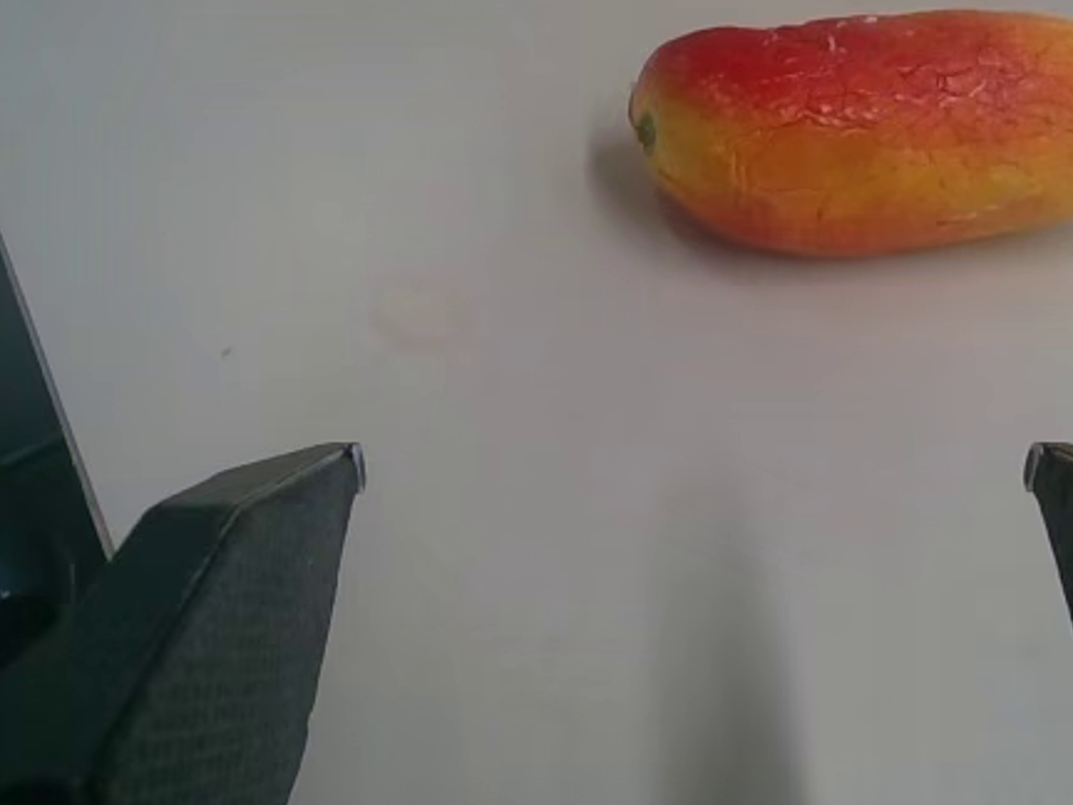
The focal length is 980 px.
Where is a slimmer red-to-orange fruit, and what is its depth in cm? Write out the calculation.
Pixel: (865, 132)
Edges: (898, 16), (916, 247)
Size in the image = √((916 - 898)² + (247 - 16)²) = 232 px
Actual size ≈ 4.4 cm
Distance = focal length × actual size / size in the image = 980 × 4.4 / 232 = 18.6 cm
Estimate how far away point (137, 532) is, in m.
0.07
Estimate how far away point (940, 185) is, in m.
0.18
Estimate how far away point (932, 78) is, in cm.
18.1
